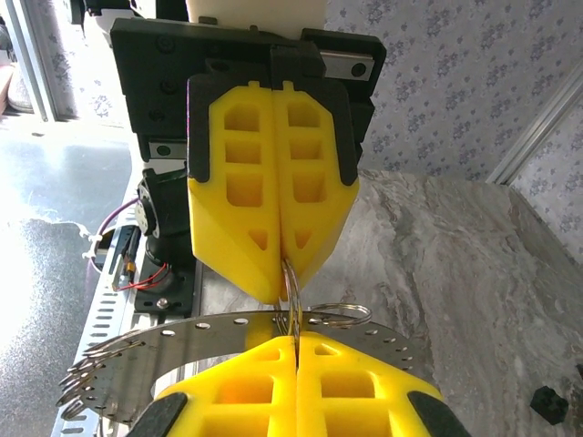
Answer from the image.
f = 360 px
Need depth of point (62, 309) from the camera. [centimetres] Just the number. 42.1
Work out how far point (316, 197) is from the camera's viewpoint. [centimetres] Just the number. 11.2
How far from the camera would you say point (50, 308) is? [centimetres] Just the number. 42.0
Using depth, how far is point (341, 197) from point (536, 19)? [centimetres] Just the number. 77.5
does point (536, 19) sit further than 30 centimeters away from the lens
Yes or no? Yes
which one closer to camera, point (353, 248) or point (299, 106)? point (299, 106)
